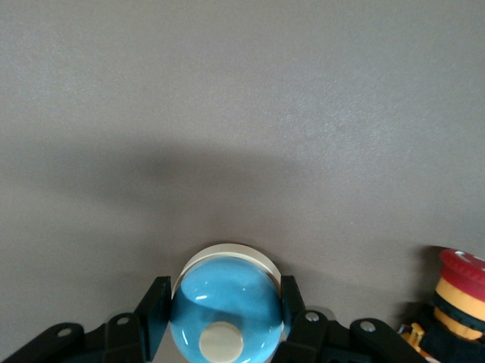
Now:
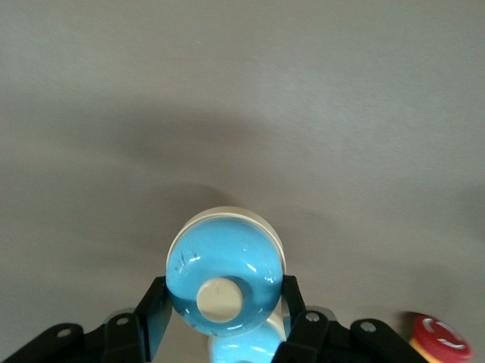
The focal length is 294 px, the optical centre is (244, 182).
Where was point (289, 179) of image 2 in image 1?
[250, 49]
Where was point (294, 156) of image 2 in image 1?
[256, 14]
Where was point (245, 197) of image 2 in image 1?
[191, 76]
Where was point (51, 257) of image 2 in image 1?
out of view
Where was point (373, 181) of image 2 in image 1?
[367, 48]
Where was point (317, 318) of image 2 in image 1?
on the gripper
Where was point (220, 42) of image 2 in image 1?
out of view
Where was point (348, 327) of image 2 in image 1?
on the gripper
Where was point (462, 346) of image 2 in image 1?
out of view
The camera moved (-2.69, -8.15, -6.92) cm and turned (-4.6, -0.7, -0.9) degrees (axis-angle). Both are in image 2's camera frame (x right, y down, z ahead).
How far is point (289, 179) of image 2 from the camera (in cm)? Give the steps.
Same point in image 1: (250, 49)
Lens distortion: small
Without the rotation = (250, 49) rotated by (4.6, 0.7, 0.9) degrees = (256, 20)
Disparity in y = 20 − 179 = -159 px
Pixels from centre = 20 − 182 = -162 px
Depth = (focal length × move down − pixels from centre × move ahead) ÷ disparity = (294 × (-8.15) − (-162) × (-6.92)) ÷ (-159) = (-2396.1 − 1121.04) ÷ (-159) = -3517.14 ÷ (-159) = 22.1 cm
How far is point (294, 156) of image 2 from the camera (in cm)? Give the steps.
Same point in image 1: (256, 14)
Lens distortion: small
Without the rotation = (256, 14) rotated by (4.6, 0.7, 0.9) degrees = (263, -19)
Disparity in y = -19 − 156 = -175 px
Pixels from centre = -19 − 182 = -201 px
Depth = (focal length × move down − pixels from centre × move ahead) ÷ disparity = (294 × (-8.15) − (-201) × (-6.92)) ÷ (-175) = (-2396.1 − 1390.92) ÷ (-175) = -3787.02 ÷ (-175) = 21.6 cm
